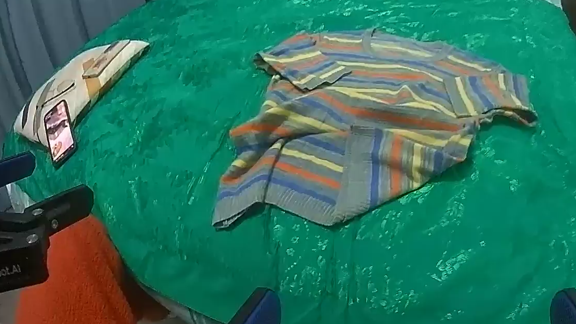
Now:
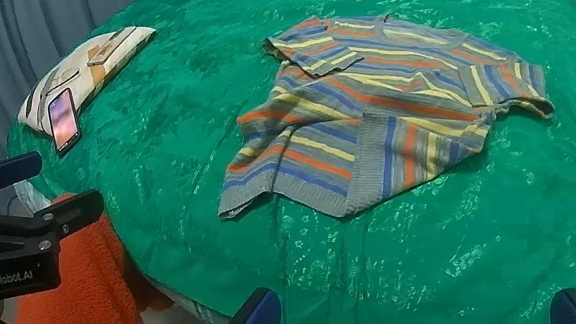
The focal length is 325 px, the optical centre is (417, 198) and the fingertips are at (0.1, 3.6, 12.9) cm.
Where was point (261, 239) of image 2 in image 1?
[255, 247]
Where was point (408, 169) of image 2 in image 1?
[395, 179]
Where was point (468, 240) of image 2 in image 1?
[453, 246]
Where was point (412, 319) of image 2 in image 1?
[401, 322]
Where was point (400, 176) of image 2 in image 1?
[387, 185]
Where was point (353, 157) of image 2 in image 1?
[342, 168]
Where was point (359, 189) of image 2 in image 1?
[348, 199]
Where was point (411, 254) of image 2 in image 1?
[398, 260]
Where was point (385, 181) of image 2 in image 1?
[372, 191]
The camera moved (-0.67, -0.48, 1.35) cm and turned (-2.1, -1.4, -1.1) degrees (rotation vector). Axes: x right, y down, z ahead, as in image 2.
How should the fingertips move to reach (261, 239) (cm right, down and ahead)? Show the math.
Same point in image 1: (255, 247)
Lens distortion: too large to triangulate
Depth: about 32.2 cm
Right of the camera: about -16.9 cm
Down from the camera: about 4.4 cm
Offset = (right, down, depth) - fingertips = (-16.9, 4.4, 32.2) - (0.1, 3.6, 12.9) = (-17.0, 0.8, 19.3) cm
Between the fingers? no
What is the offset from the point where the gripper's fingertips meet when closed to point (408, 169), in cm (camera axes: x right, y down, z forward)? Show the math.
Same point in image 1: (395, 179)
Lens distortion: small
Corrected for the turn = (395, 179) rotated by (2.1, 1.4, 1.1) degrees = (403, 167)
Parallax in x = 403 - 408 = -5 px, too small to triangulate
Depth: about 37.4 cm
Right of the camera = (x - centre x) * depth / focal length = (408 - 417) * 37.4 / 325 = -1.0 cm
Down from the camera = (y - centre y) * depth / focal length = (169 - 198) * 37.4 / 325 = -3.3 cm
Offset = (right, down, depth) - fingertips = (-1.0, -3.3, 37.4) - (0.1, 3.6, 12.9) = (-1.1, -6.9, 24.5) cm
Between the fingers? no
